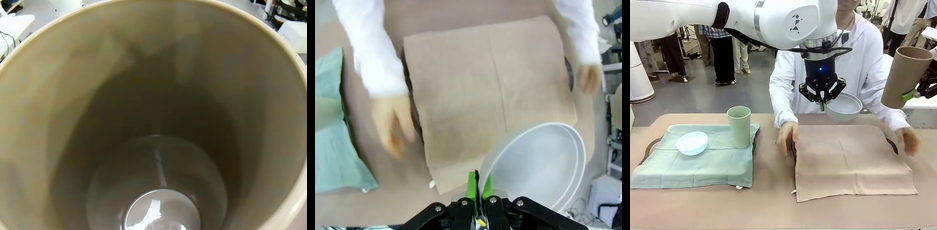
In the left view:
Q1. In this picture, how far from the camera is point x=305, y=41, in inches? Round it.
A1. 84

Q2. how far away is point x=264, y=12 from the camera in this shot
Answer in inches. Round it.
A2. 109

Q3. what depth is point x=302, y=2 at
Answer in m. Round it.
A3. 2.33

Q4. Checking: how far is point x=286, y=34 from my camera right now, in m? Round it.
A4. 2.22

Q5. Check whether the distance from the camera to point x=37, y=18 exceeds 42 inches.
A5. yes

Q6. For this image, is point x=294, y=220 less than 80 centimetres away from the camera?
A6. yes

